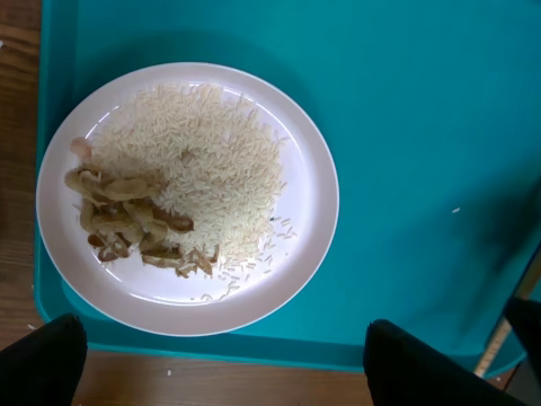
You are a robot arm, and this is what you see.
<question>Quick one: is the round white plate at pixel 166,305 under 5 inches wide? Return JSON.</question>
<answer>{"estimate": false}</answer>
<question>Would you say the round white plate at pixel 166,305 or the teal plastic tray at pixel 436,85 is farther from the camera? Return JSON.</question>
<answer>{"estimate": "round white plate"}</answer>
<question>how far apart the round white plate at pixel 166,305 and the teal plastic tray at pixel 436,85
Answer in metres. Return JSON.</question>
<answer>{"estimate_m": 0.234}</answer>
